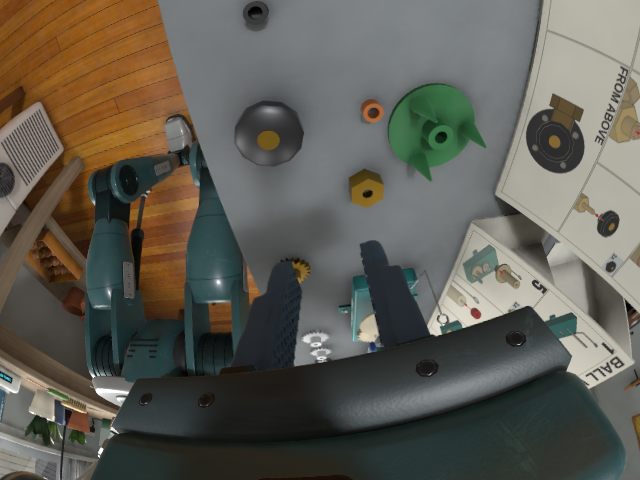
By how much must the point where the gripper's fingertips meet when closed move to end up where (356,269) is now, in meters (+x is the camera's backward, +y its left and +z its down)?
(-0.267, -0.047, 0.028)

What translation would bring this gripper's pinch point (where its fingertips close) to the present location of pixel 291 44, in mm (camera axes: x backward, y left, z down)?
(-42, 27, -166)

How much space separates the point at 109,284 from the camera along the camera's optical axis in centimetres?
48.0

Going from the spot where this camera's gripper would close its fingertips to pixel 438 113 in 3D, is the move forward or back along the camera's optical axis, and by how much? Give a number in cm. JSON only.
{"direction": "forward", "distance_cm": 9.1}

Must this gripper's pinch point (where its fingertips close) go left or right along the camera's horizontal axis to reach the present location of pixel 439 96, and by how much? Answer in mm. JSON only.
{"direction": "right", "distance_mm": 103}

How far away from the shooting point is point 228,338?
1.577ft

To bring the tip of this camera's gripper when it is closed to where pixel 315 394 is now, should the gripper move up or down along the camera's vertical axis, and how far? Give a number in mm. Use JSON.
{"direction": "down", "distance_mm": 17}

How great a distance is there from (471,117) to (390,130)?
3.38 inches

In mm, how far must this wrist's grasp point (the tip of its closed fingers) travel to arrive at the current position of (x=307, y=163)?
157

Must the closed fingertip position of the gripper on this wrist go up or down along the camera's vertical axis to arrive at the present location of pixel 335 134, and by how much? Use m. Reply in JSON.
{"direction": "up", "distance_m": 0.111}

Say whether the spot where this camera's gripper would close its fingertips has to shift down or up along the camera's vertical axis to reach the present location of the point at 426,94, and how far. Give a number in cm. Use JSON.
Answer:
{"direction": "up", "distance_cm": 14.3}

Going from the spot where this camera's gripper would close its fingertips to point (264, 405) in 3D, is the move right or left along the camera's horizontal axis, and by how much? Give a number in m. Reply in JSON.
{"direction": "left", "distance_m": 0.017}

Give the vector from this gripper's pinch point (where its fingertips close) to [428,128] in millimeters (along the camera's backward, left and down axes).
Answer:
(-92, -94, -116)

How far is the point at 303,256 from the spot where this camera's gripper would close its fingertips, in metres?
0.235

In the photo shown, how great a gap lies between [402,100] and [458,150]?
0.289 ft

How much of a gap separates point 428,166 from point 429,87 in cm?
7.5

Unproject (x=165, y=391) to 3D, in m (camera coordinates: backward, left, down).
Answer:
(-0.064, 0.041, 0.040)

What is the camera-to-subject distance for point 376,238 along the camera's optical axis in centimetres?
37.3

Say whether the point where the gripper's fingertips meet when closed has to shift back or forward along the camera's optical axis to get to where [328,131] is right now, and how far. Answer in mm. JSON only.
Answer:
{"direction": "forward", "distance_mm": 105}

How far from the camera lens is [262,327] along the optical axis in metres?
0.102
